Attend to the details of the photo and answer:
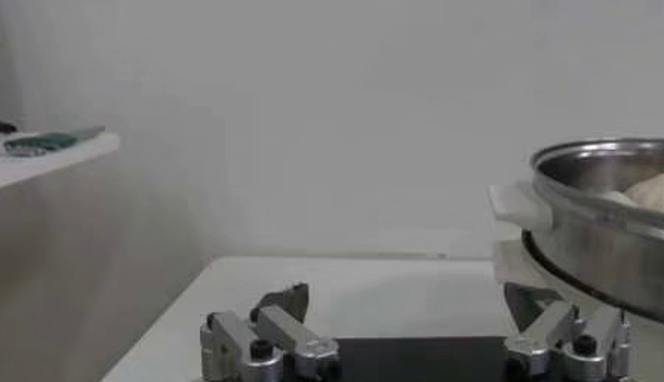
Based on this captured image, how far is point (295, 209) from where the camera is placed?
2.537ft

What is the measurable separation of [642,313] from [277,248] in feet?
1.89

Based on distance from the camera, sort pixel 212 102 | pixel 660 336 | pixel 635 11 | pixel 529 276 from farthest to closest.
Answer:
1. pixel 212 102
2. pixel 635 11
3. pixel 529 276
4. pixel 660 336

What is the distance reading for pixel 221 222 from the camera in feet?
2.63

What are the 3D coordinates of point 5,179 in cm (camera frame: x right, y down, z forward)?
(-31.0, -1.1, 49.5)

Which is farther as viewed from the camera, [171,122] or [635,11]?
[171,122]

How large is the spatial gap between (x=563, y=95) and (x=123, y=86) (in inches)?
25.55

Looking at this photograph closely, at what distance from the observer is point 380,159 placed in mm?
727

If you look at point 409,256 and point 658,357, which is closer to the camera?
point 658,357

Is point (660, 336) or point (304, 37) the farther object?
point (304, 37)

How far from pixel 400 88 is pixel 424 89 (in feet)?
0.11

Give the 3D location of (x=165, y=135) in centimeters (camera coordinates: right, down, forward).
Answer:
(-25.3, -8.5, 77.4)

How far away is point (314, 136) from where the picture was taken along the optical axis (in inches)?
28.91

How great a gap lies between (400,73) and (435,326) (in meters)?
0.35

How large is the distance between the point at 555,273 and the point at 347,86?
0.43 meters

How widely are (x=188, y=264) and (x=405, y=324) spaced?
410 mm

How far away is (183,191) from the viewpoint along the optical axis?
79.6 centimetres

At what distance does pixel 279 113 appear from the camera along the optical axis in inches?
28.86

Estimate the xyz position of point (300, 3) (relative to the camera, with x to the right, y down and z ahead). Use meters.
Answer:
(-0.043, -0.262, 0.681)

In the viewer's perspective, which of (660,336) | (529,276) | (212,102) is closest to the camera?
(660,336)

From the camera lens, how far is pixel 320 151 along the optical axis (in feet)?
2.42

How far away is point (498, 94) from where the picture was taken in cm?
67.0

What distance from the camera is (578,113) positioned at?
0.66m
